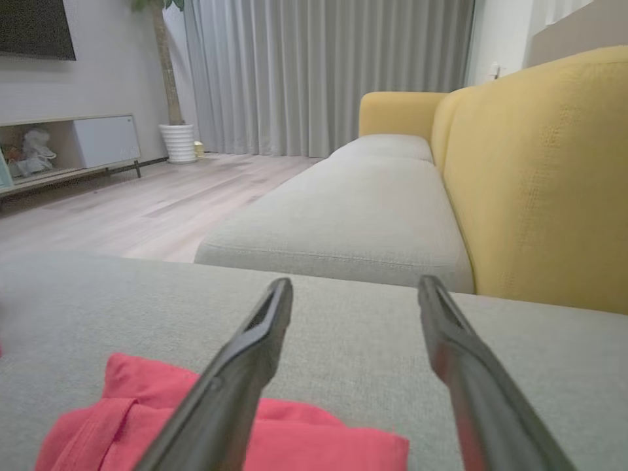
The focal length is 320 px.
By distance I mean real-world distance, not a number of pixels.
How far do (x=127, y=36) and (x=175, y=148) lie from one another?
980 mm

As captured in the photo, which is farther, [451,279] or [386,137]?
[386,137]

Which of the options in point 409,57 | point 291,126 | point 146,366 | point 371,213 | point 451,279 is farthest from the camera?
point 291,126

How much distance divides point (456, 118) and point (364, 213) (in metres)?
0.822

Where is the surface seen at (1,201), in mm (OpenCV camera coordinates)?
(-2040, -222, 2280)

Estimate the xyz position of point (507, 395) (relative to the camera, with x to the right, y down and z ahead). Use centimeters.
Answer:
(3.9, 3.2, 5.8)

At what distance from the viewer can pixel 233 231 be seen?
0.682m

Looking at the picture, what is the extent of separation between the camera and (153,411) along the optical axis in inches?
7.69

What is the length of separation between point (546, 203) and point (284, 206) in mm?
530

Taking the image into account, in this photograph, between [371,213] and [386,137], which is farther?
[386,137]

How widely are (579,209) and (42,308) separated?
2.197 feet

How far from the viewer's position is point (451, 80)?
321.2cm

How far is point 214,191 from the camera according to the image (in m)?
2.423

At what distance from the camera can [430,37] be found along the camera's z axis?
10.337ft

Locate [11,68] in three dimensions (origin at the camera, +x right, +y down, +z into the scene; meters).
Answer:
(-1.918, -1.060, 2.236)

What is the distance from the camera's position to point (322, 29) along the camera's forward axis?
3.393 metres

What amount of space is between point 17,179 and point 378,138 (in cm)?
228.9

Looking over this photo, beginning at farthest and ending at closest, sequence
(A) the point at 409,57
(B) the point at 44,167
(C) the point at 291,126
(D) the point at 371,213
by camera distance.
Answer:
(C) the point at 291,126
(A) the point at 409,57
(B) the point at 44,167
(D) the point at 371,213

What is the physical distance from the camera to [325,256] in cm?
59.3

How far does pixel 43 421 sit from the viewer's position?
0.235 meters

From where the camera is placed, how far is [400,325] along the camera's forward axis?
1.048ft

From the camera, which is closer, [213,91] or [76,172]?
[76,172]

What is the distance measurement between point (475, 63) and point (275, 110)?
213.0cm
